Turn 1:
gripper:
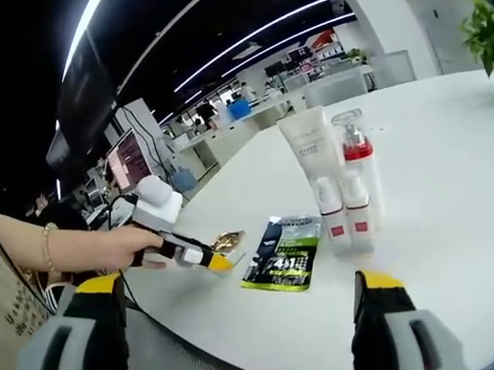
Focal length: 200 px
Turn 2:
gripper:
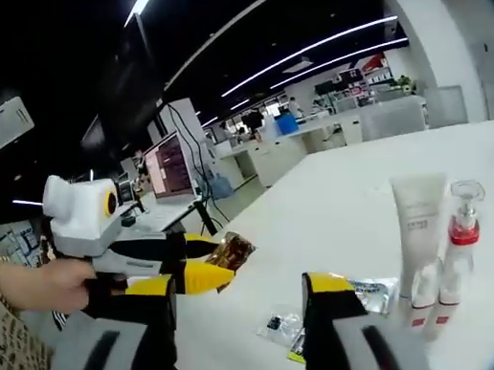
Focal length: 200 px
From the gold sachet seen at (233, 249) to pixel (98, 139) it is 1460 mm.
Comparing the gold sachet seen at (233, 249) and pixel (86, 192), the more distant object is the gold sachet seen at (233, 249).
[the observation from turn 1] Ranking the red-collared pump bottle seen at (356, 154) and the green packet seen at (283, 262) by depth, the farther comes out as the green packet.
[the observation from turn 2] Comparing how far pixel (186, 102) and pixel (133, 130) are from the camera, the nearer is pixel (133, 130).
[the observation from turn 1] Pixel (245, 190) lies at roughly 603 mm from the camera.
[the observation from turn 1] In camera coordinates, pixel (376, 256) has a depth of 209 mm.
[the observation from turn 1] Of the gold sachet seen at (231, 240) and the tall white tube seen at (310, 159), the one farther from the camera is the gold sachet.
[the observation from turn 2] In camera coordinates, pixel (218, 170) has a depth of 3826 mm.
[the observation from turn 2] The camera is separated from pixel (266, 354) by 206 mm.
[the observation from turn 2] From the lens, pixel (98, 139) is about 1139 mm away.
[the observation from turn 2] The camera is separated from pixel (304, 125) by 2961 mm.
